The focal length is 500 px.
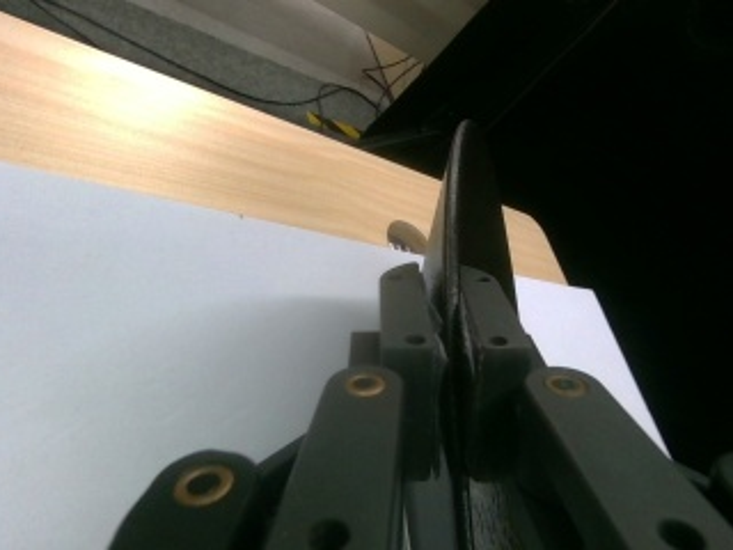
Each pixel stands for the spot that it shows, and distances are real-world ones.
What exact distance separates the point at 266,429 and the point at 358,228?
17.2cm

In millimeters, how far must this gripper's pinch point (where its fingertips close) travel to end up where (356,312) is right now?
149

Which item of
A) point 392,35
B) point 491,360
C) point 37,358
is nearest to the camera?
point 491,360

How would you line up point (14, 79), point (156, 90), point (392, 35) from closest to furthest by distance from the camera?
point (14, 79), point (156, 90), point (392, 35)

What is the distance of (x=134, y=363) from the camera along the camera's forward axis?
0.17 m

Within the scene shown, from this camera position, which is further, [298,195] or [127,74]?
[298,195]

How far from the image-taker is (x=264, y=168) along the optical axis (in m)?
0.30

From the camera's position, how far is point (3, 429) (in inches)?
5.60

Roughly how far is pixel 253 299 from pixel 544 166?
120.9 cm

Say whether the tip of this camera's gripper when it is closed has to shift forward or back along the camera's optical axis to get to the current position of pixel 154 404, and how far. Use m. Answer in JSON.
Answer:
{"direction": "forward", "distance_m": 0.059}

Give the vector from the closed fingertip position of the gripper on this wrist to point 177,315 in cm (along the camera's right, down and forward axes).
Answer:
(-8.6, 0.8, 8.1)

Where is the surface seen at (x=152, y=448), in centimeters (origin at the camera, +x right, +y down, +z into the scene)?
(-7.0, 5.7, 16.5)

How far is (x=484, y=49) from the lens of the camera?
4.141 ft

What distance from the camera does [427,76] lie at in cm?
133.3

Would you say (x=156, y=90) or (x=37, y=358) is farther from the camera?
(x=156, y=90)

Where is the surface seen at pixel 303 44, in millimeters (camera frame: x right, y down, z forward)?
(-214, -791, 1713)

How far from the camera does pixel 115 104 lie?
0.25 metres

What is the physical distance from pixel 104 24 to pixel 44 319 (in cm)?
133.6

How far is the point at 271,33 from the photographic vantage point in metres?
1.62

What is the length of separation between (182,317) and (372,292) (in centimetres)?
11.2

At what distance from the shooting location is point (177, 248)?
208mm

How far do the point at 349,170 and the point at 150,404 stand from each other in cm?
23.3

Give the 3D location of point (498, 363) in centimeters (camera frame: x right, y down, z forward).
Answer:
(2.0, 1.4, 7.6)

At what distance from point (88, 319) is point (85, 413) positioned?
0.105ft

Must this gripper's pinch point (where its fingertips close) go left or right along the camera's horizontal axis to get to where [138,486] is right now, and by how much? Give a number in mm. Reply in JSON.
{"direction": "left", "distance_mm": 85}

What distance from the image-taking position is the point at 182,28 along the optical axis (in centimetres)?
139.9

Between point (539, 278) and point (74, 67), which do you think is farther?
point (539, 278)
